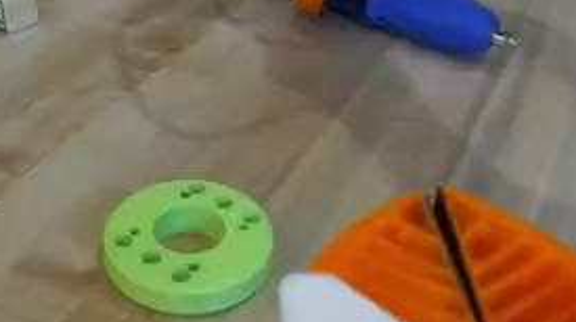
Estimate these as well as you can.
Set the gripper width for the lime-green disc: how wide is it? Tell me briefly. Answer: Probably around 0.086m.
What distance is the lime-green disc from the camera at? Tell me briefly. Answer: Roughly 0.415m from the viewpoint.
